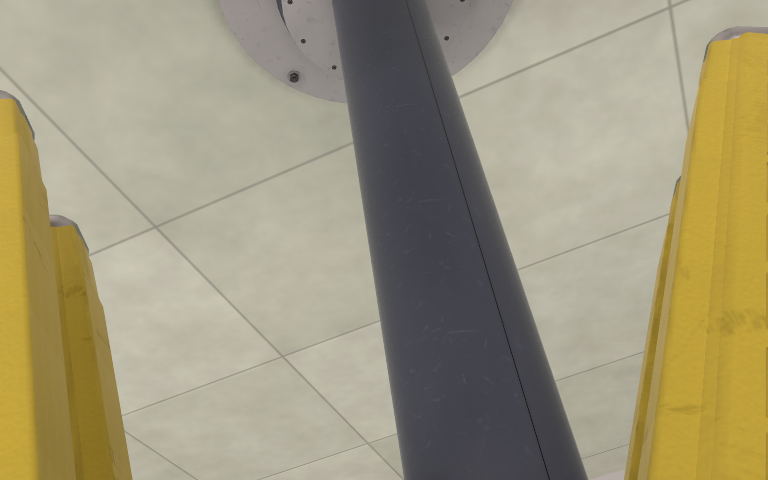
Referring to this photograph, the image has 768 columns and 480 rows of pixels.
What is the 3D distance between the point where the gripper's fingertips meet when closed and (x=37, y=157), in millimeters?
62

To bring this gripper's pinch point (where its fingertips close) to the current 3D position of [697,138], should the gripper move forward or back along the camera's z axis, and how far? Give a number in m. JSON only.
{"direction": "back", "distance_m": 0.042}

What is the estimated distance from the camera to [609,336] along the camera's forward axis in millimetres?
2229

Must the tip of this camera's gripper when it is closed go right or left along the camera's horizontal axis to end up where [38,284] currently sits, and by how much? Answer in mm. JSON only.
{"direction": "left", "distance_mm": 43}

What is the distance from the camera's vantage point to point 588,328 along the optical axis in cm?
218.5

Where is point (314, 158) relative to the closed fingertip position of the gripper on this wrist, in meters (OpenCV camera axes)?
(-0.149, -0.162, 1.453)

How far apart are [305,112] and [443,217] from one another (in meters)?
0.844

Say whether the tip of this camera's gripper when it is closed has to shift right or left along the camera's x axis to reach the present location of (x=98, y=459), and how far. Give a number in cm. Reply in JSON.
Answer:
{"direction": "left", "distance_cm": 3.8}

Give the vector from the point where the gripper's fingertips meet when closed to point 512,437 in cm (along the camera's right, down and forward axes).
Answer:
(10.2, 16.9, 41.5)

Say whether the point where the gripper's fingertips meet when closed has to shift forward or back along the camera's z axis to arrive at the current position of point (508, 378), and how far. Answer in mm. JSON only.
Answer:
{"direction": "forward", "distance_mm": 454}

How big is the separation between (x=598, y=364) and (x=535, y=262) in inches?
23.31

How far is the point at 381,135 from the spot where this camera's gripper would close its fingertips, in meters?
0.715

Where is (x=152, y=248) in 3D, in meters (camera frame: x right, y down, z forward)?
(-0.550, 0.020, 1.731)

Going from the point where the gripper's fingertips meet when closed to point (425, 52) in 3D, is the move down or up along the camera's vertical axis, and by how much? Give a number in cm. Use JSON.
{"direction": "up", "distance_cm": 23.1}

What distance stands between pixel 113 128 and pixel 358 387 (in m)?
1.137

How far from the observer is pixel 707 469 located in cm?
6.5

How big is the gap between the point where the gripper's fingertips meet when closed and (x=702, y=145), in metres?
0.065

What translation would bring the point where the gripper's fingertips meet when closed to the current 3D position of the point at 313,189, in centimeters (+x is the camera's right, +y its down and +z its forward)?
(-15.7, -9.8, 151.6)

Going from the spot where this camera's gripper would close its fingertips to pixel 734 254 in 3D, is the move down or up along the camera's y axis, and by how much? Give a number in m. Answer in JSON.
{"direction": "down", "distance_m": 0.019}

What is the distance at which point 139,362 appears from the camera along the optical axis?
2035 mm
